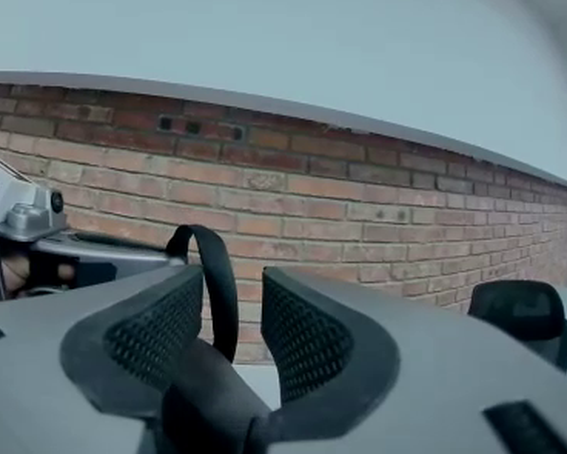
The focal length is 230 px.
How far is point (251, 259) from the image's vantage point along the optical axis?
24.06 inches

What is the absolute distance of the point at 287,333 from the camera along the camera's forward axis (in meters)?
0.10

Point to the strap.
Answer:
[211,288]

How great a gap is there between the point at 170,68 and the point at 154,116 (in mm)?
163

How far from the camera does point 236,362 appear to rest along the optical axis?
2.081 ft

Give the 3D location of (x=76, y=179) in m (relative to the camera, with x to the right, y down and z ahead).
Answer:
(-0.530, -0.092, 0.449)

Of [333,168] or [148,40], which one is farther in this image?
[333,168]

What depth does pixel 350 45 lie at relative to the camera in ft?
1.55

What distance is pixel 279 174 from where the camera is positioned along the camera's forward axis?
1.979 feet

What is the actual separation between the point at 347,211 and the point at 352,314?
2.026ft

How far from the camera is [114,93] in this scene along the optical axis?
17.42 inches

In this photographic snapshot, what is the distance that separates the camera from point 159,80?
14.40 inches

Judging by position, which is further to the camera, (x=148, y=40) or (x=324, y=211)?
(x=324, y=211)

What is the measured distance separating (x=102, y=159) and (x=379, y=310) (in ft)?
2.13

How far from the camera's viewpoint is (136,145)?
19.12 inches

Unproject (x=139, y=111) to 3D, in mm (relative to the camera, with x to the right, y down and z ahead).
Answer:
(-370, -286, 473)

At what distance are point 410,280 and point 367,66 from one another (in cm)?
66.4

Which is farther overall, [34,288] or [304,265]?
[304,265]
